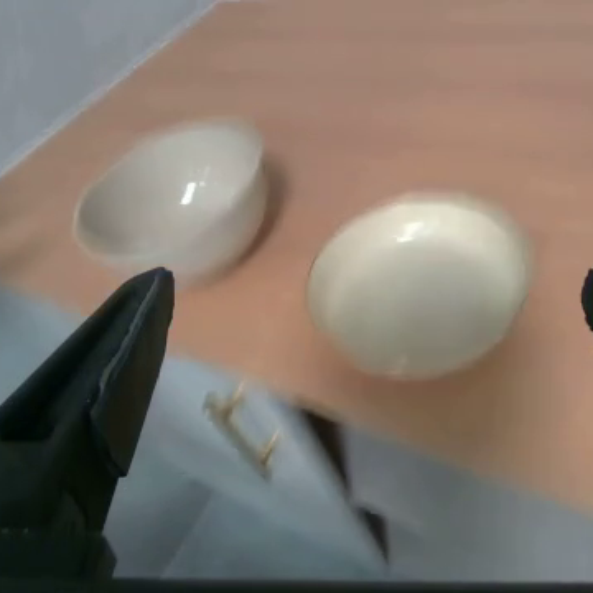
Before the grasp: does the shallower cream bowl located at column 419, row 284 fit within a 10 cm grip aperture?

No.

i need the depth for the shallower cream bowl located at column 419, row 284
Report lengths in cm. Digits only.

35.1

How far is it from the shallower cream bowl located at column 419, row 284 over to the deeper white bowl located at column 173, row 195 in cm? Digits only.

23.5

